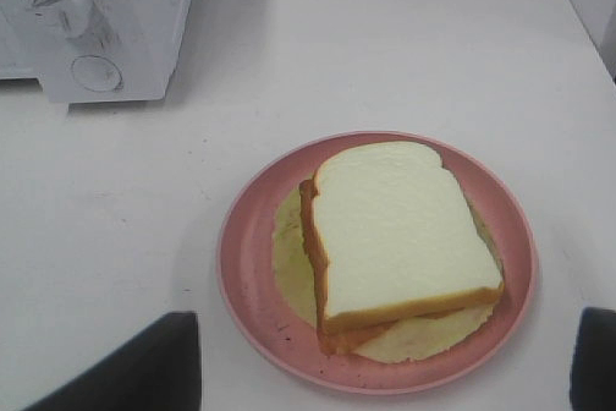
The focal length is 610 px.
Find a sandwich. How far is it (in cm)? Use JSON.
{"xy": [395, 233], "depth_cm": 37.6}
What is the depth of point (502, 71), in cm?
56.7
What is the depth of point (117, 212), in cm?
45.0
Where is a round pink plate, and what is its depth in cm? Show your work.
Location: (246, 281)
Edge pixels: (220, 264), (538, 264)
Apparent size = 538 - 220 = 318 px
Real size ≈ 20.4 cm
Distance from the camera = focal length · real size / apparent size = 610 · 20.4 / 318 = 39.1 cm
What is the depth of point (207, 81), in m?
0.55
